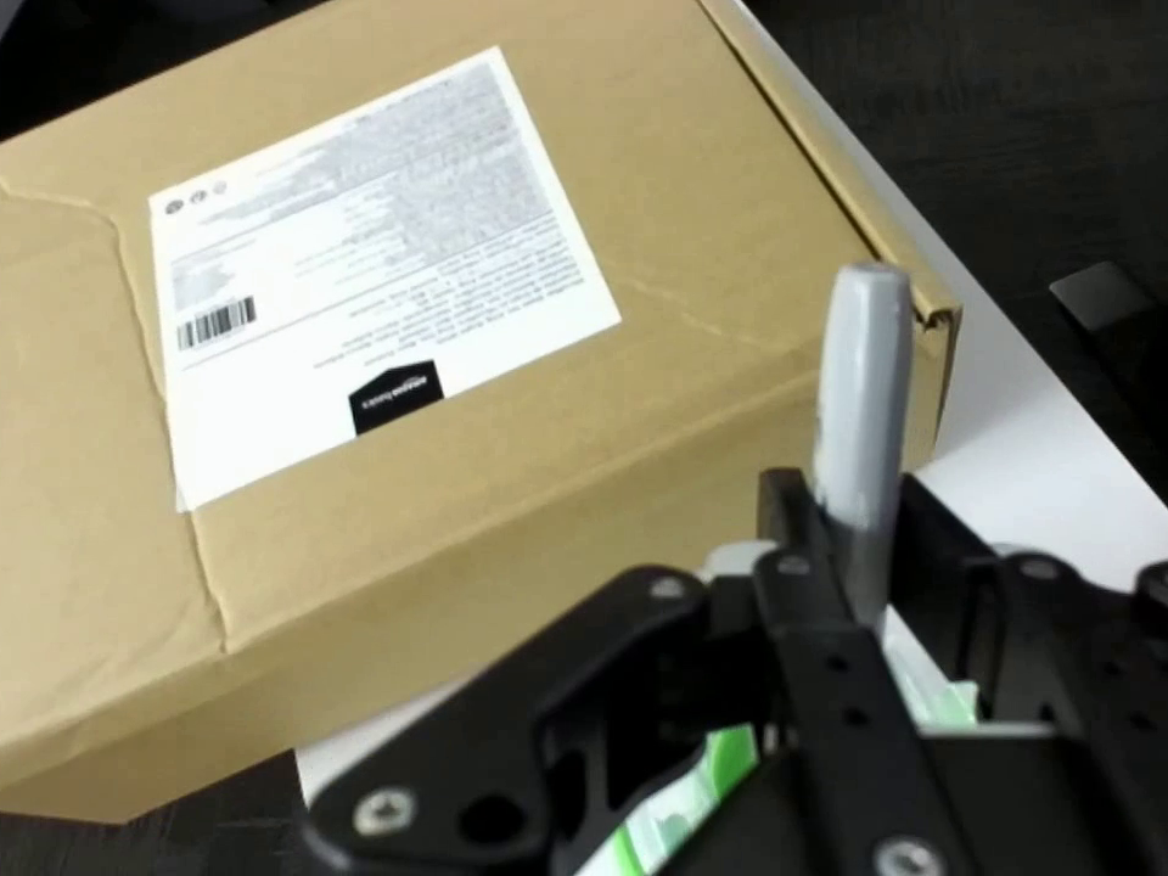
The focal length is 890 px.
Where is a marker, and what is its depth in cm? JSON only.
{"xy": [864, 402], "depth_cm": 14.4}
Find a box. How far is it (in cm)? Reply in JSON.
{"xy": [683, 135], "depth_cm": 28.7}
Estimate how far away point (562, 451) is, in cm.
24.1
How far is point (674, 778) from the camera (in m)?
0.12
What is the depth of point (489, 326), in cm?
26.6
